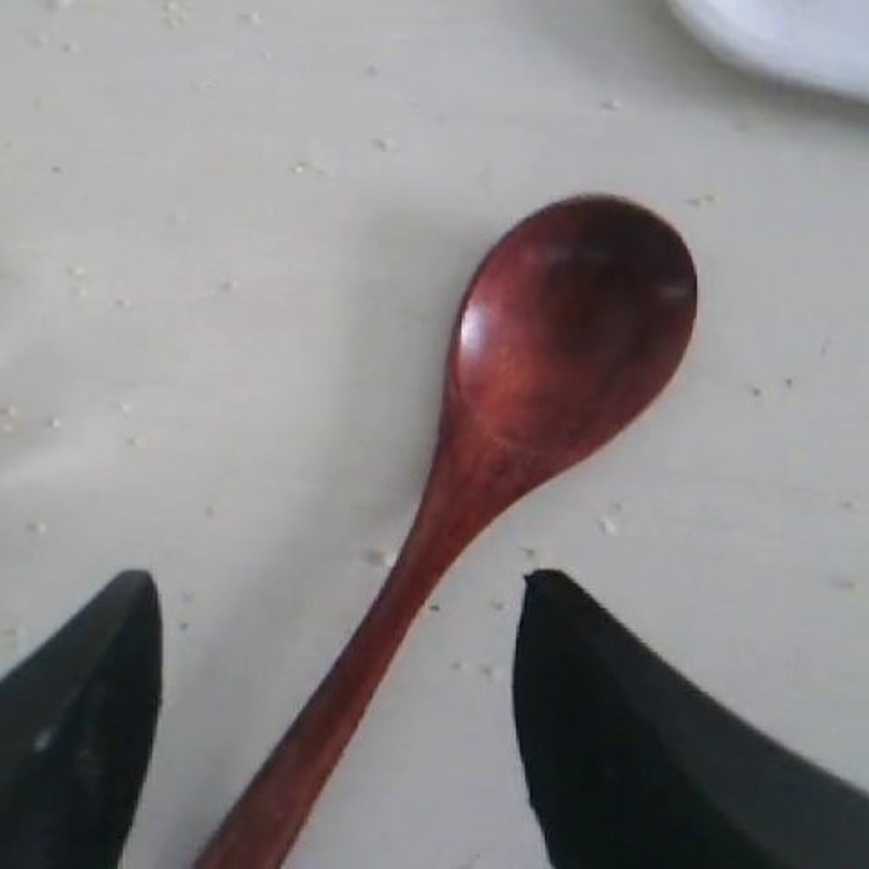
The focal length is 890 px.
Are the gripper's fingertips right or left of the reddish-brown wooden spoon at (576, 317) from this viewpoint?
Left

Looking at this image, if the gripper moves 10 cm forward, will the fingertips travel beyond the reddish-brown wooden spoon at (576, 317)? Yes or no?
Yes

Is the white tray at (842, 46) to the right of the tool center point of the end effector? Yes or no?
Yes

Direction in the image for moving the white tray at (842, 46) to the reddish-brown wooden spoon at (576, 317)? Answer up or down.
Down

